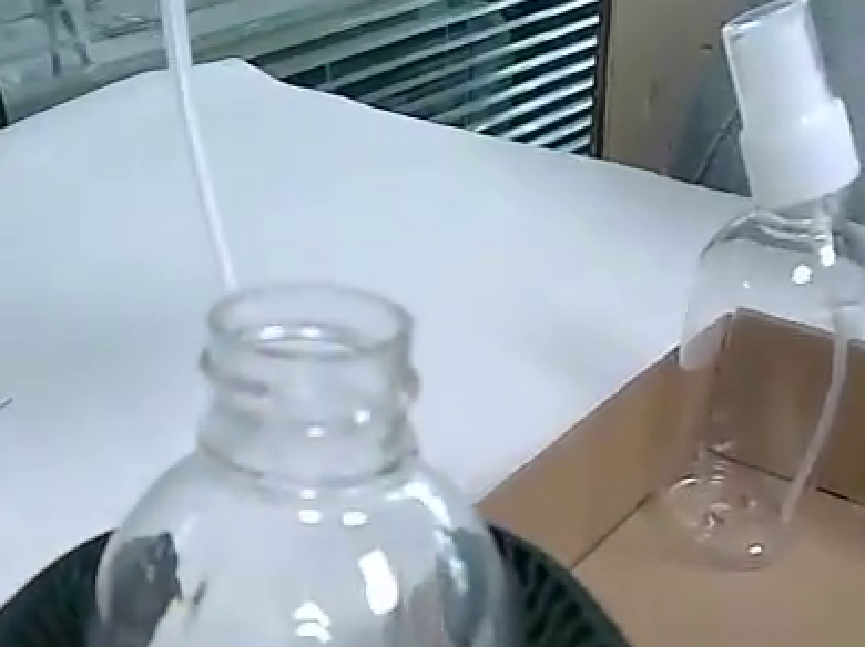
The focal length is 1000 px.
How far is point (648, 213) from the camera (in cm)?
49.5
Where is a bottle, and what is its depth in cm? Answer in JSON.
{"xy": [790, 262], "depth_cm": 23.7}
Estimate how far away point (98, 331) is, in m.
0.435
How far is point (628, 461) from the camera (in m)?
0.290
